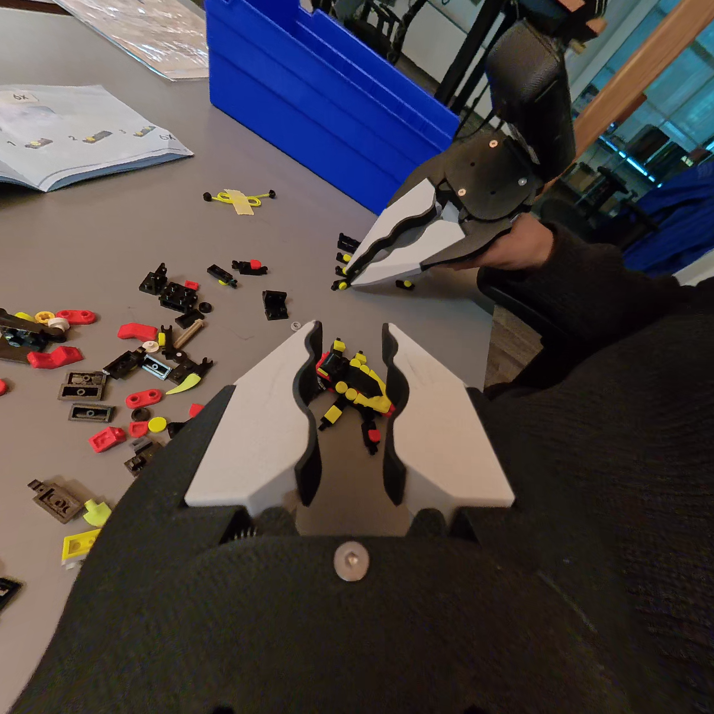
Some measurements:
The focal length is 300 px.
Let me know the depth of the surface at (x=624, y=370).
1. 38.6 cm 2. 22.9 cm 3. 65.0 cm
Answer: 2
Work out how far the surface at (x=341, y=521) is from the camera's viewpoint.
1. 37.8 cm 2. 17.3 cm 3. 82.7 cm
Answer: 2
How do the surface at (x=578, y=19) and the surface at (x=419, y=497) compare, which is closer to the camera?
1. the surface at (x=578, y=19) 2. the surface at (x=419, y=497)
Answer: 2
I want to know how far the surface at (x=543, y=354) is from the surface at (x=602, y=268).
1. 12.5 cm 2. 8.4 cm 3. 18.6 cm 4. 27.7 cm
Answer: 1
What's the straight distance from the surface at (x=279, y=277) over to the surface at (x=624, y=370)?
1. 28.3 cm 2. 52.9 cm
Answer: 1
am i right that the surface at (x=543, y=354) is further from camera than the surface at (x=279, y=277)
1. Yes 2. No
Answer: 1
